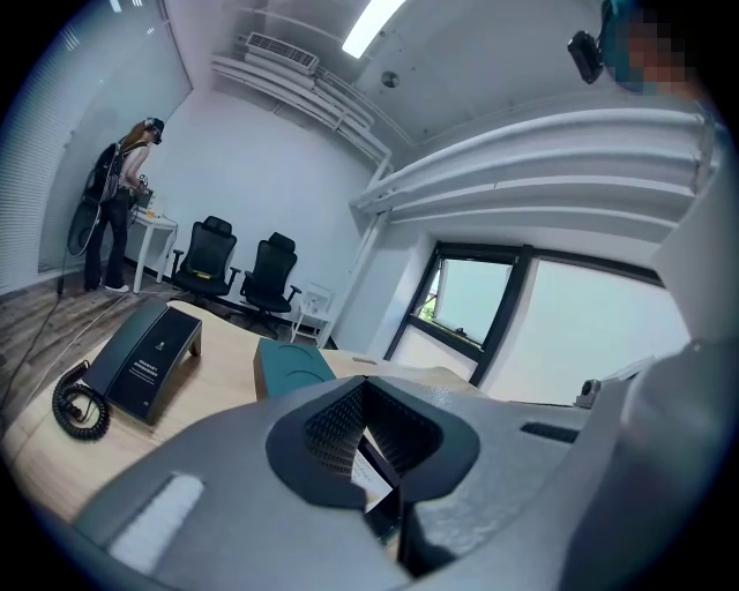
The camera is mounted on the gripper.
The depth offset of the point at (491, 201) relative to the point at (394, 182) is -0.34 m.
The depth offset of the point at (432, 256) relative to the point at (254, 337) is 1.33 m.
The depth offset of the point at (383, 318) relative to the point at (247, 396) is 1.46 m.
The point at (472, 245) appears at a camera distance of 1.48 m.
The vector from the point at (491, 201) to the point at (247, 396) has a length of 1.74 m.
